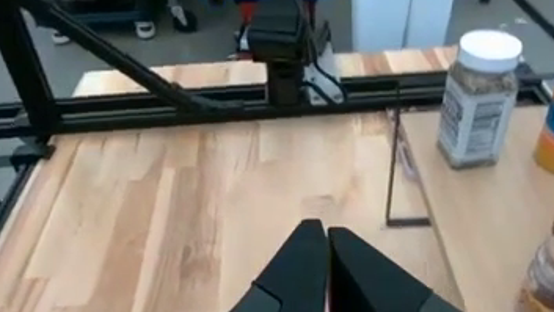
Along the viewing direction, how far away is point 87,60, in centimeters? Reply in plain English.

It's about 243.1 cm away.

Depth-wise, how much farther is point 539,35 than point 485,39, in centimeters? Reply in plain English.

Around 205.0 cm deeper.

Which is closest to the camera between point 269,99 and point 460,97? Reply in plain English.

Point 460,97.

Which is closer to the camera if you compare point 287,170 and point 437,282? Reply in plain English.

Point 437,282 is nearer the lens.

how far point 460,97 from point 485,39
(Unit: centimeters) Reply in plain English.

Straight line: 4.7 cm.

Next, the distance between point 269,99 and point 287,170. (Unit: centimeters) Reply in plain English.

Best guess: 13.9 cm.

